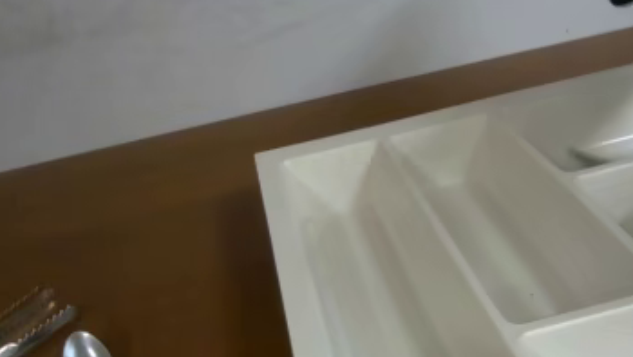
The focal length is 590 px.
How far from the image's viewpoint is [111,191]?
1.755 ft

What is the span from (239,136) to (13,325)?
0.900 ft

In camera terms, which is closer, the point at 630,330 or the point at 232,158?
the point at 630,330

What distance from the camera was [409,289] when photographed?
35.3 centimetres

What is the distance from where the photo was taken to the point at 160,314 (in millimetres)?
377

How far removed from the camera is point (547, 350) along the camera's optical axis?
0.254 metres

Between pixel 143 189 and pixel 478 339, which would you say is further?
pixel 143 189

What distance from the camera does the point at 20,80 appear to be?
22.68 inches

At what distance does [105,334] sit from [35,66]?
0.322 m

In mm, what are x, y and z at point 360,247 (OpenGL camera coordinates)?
(30, -47, -400)

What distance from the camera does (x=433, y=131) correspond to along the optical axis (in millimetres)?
428

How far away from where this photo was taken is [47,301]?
400 millimetres

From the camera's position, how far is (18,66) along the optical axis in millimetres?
570

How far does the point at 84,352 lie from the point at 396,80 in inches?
16.80

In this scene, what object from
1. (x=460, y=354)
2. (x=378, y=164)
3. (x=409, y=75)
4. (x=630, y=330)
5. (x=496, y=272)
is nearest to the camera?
(x=630, y=330)

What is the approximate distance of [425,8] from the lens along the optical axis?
60.8 cm

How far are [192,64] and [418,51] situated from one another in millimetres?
235

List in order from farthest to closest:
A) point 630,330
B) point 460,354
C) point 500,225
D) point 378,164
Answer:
point 378,164 → point 500,225 → point 460,354 → point 630,330

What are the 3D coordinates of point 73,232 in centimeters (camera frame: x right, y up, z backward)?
(-20.1, -4.5, -48.3)

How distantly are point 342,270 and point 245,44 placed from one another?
0.987ft

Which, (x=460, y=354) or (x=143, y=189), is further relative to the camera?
(x=143, y=189)

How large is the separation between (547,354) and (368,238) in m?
0.170

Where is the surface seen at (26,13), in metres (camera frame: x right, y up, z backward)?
(-0.271, 0.153, -0.550)
